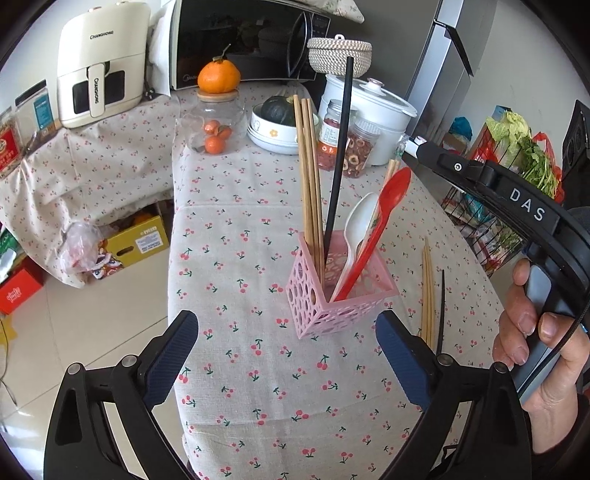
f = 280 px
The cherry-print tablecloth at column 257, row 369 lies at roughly 21 centimeters from the camera.
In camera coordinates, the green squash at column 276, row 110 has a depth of 41 centimeters.
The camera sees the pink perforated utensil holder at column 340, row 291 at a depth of 22 centimeters.
